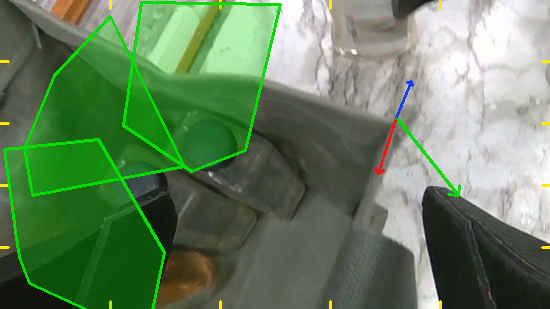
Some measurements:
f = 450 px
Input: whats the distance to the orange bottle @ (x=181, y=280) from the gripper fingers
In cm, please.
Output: 26.4 cm.
